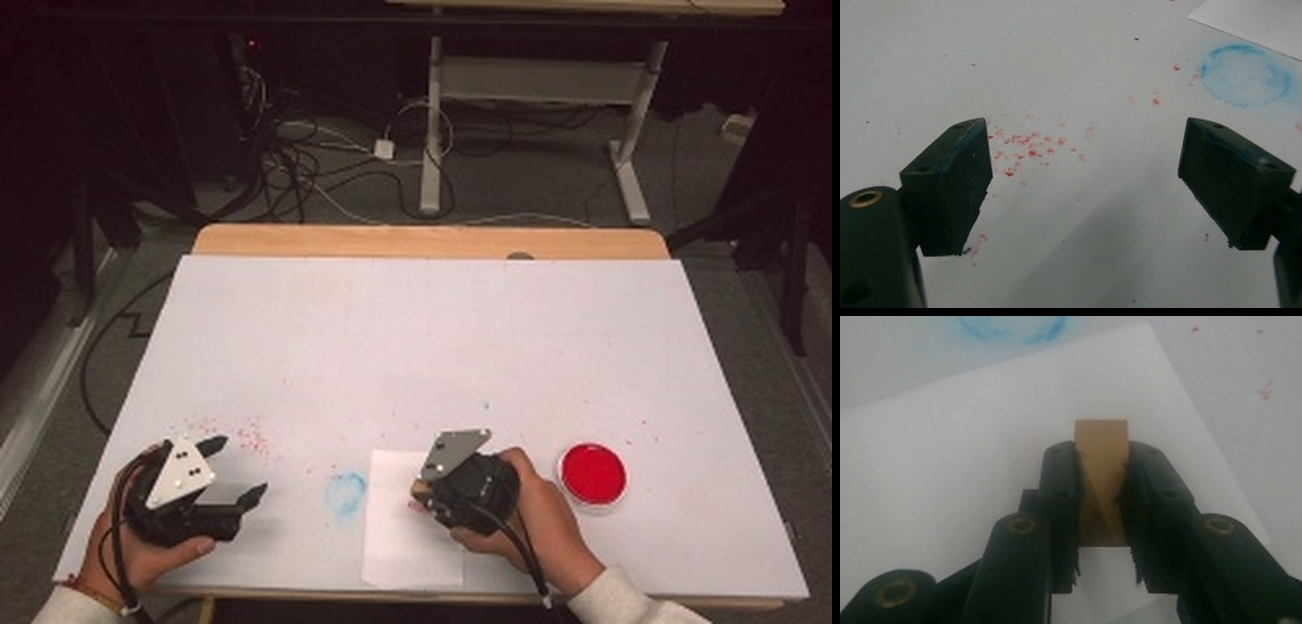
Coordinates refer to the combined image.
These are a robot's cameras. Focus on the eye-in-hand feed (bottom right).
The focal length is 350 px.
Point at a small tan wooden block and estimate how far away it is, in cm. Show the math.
Location: (1102, 469)
Edges: (1102, 419), (1102, 546)
Size in the image = 546 - 419 = 127 px
Real size ≈ 3.6 cm
Distance = focal length × real size / size in the image = 350 × 3.6 / 127 = 9.9 cm
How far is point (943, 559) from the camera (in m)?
0.119
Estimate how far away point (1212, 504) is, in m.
0.136
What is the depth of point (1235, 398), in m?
0.153
